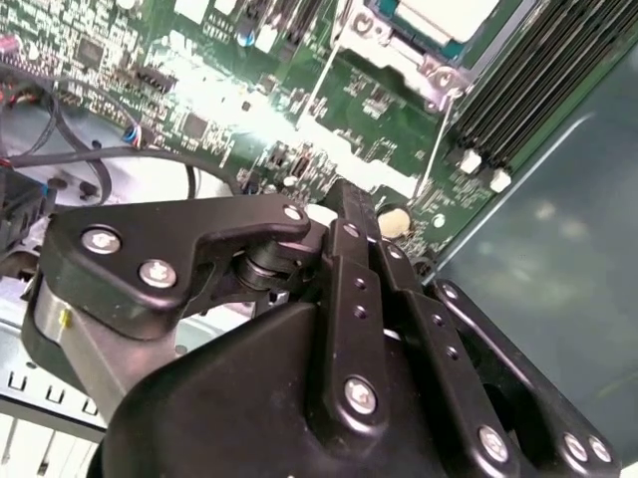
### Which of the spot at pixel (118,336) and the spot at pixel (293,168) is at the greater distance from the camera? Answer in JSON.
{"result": "spot at pixel (293,168)"}

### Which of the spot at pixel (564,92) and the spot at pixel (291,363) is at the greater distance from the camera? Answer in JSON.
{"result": "spot at pixel (564,92)"}

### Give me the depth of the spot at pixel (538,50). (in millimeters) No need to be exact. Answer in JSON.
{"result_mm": 185}

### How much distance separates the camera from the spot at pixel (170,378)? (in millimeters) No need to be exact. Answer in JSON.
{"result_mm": 61}

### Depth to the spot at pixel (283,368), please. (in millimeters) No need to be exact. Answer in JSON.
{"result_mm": 72}

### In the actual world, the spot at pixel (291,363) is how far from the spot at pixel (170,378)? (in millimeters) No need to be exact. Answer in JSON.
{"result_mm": 23}

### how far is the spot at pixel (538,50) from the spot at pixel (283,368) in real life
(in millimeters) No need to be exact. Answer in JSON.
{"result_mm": 194}

